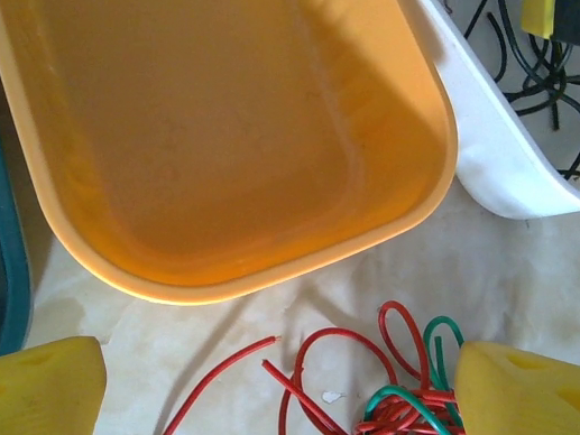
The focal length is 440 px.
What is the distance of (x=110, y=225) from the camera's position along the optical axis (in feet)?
0.630

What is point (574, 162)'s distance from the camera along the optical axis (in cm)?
28.2

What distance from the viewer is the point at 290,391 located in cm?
20.2

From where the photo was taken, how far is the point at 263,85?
0.234m

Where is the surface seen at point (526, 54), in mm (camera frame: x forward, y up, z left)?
(305, 114, -165)

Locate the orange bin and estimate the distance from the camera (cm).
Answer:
[205,96], 22.2 cm

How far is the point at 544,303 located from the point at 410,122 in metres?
0.147

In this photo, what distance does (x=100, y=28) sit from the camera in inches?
8.35

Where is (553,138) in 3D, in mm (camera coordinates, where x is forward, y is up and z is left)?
(294, 53, -175)

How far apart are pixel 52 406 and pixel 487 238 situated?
0.245 meters

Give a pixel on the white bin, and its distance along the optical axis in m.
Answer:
(497, 169), 0.227 m

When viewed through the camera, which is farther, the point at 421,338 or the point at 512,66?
the point at 512,66

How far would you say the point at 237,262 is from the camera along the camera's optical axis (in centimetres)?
20.4

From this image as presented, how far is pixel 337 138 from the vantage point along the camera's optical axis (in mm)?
240

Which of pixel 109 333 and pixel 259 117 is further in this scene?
pixel 259 117

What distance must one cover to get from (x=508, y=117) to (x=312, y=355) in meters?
0.143

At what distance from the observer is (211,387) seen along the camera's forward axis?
195 millimetres

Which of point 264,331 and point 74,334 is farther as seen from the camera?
point 264,331

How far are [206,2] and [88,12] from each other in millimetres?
62
